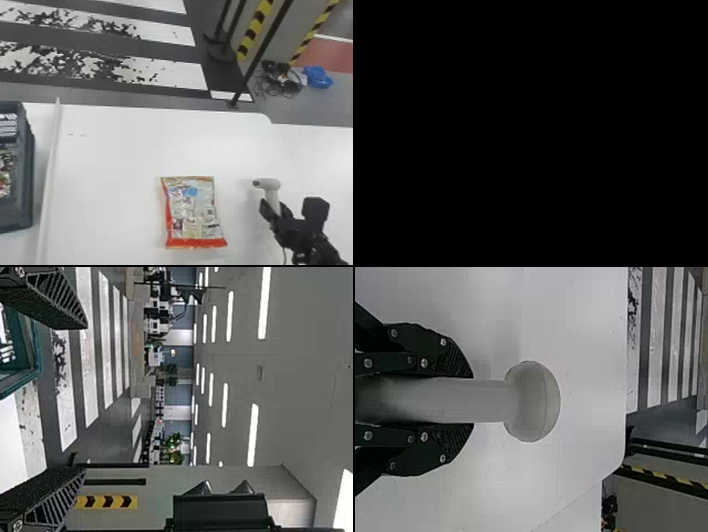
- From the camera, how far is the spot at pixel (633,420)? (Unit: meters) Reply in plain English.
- 2.54 meters from the camera.
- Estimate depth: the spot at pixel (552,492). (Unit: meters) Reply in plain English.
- 0.36 meters or so.
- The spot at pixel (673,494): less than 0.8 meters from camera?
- No
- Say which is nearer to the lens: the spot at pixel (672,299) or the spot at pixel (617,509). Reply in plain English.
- The spot at pixel (617,509), by the look of it.
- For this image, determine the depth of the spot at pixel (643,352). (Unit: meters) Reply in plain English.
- Somewhere near 2.62 meters.
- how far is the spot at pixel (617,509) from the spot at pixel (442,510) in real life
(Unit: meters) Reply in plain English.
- It comes to 2.33 meters.
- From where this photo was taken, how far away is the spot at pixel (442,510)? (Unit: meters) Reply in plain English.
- Maybe 0.23 meters.
